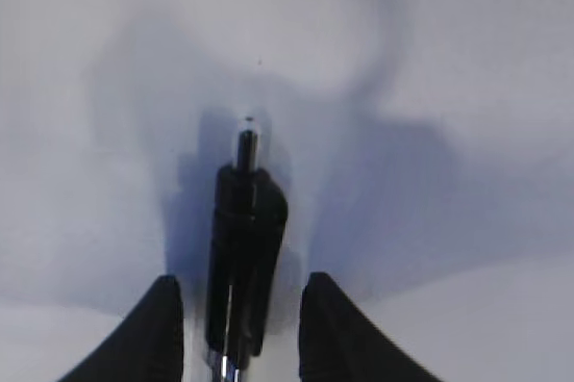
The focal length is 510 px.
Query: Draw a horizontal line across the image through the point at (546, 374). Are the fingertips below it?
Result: No.
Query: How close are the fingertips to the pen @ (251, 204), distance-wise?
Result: Approx. 2.6cm.
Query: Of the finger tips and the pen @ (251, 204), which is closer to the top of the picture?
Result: The pen @ (251, 204).
